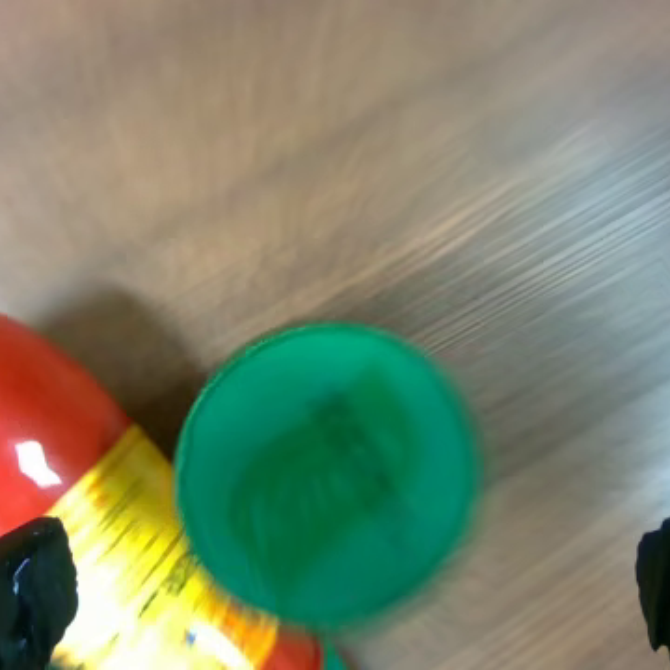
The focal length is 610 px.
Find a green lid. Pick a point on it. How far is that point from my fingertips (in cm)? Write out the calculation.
Where the fingertips would meet: pixel (360, 550), depth ≈ 9.5 cm
Green lid: pixel (330, 462), depth ≈ 13.4 cm
Ahead = object depth - fingertip depth = 13.4 - 9.5 = 3.9 cm
Right of the fingertips ≈ -0.7 cm
Down from the fingertips ≈ -0.6 cm
Straight-line distance = √(ahead² + right² + down²) = √(3.9² + (-0.7)² + (-0.6)²) = 4.0 cm
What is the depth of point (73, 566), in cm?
9.7
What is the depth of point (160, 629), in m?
0.155
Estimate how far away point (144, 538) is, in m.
0.157
